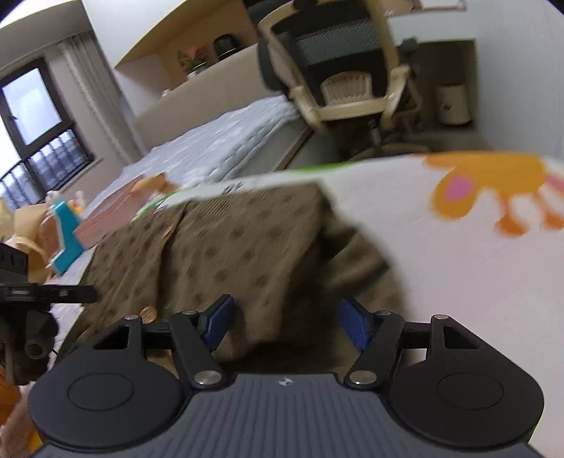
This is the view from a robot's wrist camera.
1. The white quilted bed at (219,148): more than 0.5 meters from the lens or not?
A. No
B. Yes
B. Yes
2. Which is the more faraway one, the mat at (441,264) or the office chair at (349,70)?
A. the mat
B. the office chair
B. the office chair
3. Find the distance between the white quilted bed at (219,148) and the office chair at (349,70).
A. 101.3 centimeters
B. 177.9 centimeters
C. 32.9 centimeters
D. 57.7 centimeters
D. 57.7 centimeters
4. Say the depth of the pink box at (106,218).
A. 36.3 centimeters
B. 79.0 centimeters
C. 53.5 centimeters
C. 53.5 centimeters
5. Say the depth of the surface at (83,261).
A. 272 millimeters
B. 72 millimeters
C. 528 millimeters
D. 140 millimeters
C. 528 millimeters
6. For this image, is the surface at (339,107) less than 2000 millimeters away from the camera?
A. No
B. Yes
B. Yes
